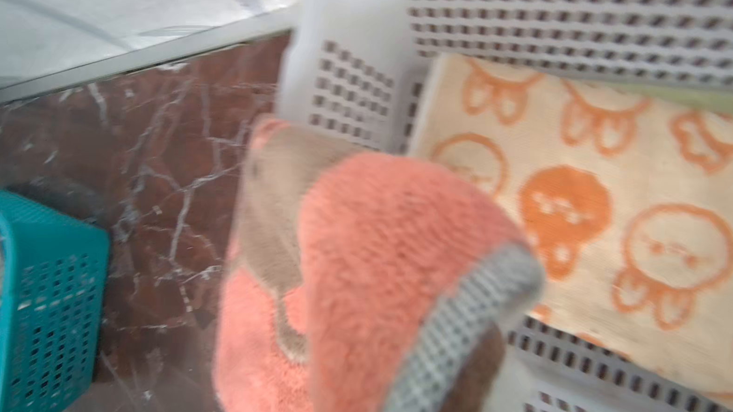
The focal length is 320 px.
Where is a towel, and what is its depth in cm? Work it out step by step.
Location: (665, 202)
Edges: (604, 345), (673, 103)
Span in the image = sqrt((673 - 604)**2 + (345 - 103)**2) = 252 px
Actual span ~ 13.5 cm
Distance = focal length * actual span / span in the image = 320 * 13.5 / 252 = 17.1 cm
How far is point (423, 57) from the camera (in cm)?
23.6
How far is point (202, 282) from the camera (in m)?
0.34
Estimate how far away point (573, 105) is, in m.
0.19
